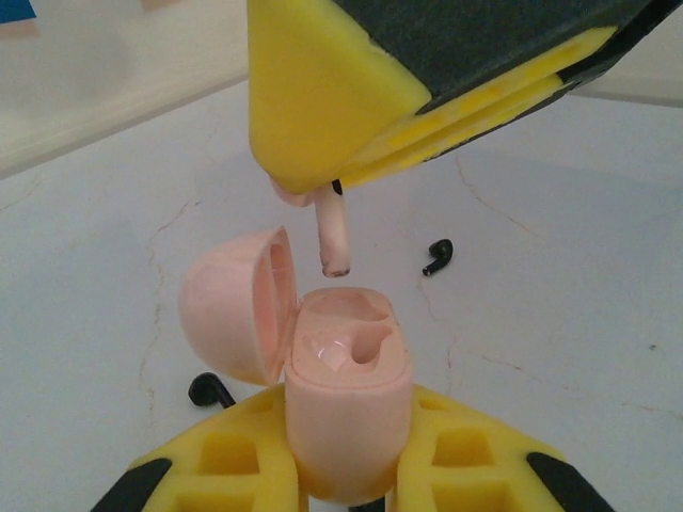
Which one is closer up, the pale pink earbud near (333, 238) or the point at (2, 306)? The pale pink earbud near (333, 238), it seems.
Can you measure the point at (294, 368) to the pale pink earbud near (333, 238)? They're about 29 millimetres apart.
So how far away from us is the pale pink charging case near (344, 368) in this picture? I'd estimate 68 millimetres.
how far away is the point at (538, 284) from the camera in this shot Somewhere near 261 millimetres.
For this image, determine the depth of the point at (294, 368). Roughly 64 millimetres.
